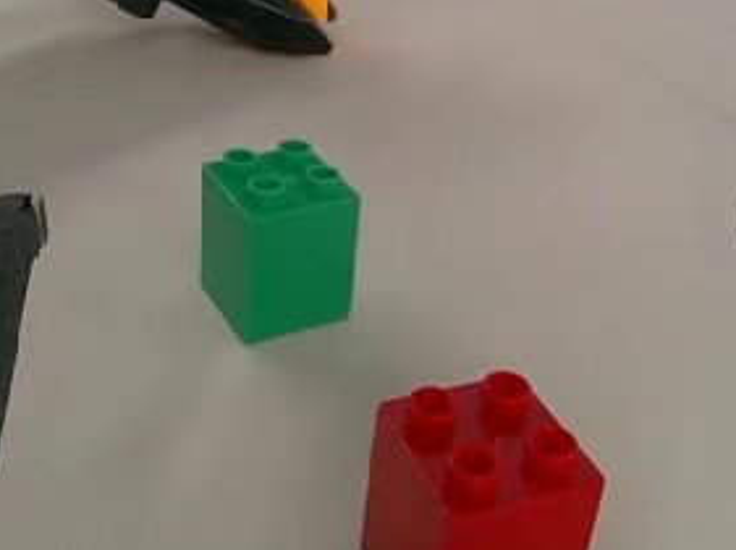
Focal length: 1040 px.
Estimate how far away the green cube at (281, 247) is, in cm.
27.7
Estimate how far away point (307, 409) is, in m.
0.249
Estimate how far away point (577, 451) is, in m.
0.178
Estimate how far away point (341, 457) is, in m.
0.234
